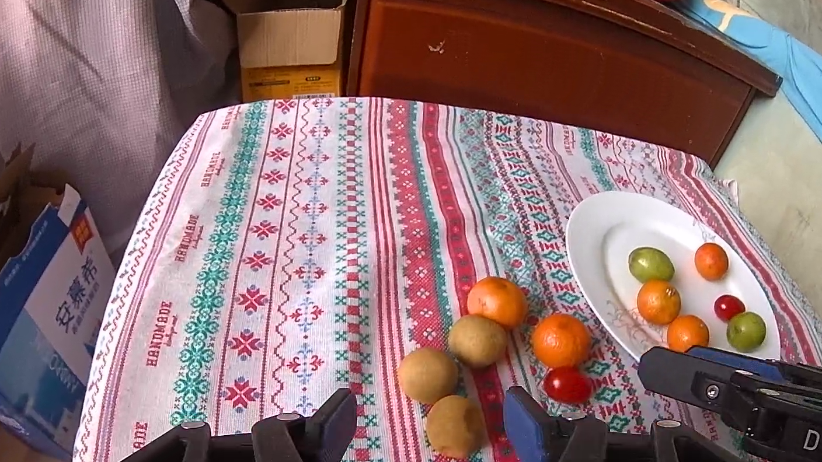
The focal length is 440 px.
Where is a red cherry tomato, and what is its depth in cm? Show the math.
Location: (565, 385)
Opposite edges: (564, 403), (573, 367)
Size in the image = sqrt((573 - 564)^2 + (403 - 367)^2) = 37 px
True size ≈ 1.9 cm
Distance from the camera = focal length * true size / size in the image = 440 * 1.9 / 37 = 22.6 cm
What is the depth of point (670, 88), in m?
0.378
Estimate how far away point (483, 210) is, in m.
0.308
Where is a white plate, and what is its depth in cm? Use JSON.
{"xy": [607, 225], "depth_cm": 32.1}
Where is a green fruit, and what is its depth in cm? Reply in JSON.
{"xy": [646, 262], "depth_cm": 27.7}
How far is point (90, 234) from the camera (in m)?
0.385
